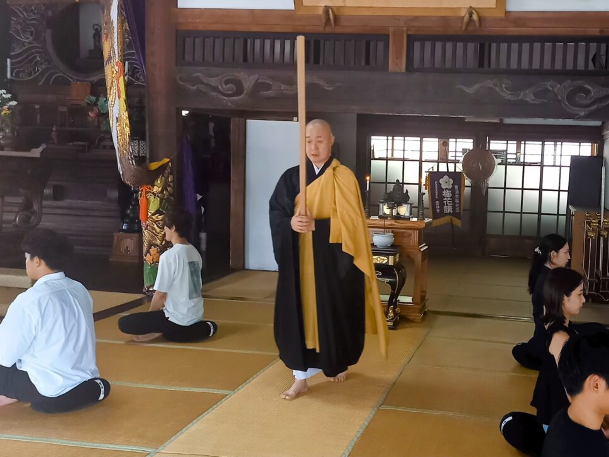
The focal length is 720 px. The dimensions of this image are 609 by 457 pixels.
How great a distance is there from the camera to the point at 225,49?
5811 millimetres

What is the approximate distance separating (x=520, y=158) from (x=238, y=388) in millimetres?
7295

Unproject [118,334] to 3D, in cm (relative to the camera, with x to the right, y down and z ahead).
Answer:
(-126, 72, 489)

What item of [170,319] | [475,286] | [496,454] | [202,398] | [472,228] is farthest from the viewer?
[472,228]

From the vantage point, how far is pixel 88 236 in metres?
8.53

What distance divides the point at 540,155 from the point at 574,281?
279 inches

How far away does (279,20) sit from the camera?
18.5ft

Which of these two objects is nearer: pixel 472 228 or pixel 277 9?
pixel 277 9

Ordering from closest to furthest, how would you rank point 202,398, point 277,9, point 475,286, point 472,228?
point 202,398 < point 277,9 < point 475,286 < point 472,228

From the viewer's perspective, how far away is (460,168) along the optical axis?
32.9 feet

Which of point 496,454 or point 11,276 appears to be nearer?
point 496,454

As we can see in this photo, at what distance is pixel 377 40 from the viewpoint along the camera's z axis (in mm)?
5564

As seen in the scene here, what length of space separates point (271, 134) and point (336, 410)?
458cm

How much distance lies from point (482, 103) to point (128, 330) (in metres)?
3.04

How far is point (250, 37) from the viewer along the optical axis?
18.9 feet

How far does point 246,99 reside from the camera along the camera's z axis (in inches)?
226

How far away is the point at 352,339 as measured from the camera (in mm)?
3807

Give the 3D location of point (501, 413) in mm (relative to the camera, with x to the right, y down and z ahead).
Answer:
(955, 897, 3497)

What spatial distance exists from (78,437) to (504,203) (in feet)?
26.5

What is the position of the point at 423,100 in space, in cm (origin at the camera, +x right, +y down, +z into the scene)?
(91, -97, 550)

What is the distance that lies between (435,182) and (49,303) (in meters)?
7.20

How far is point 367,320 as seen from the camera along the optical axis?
3978 millimetres

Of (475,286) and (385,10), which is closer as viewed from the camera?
(385,10)
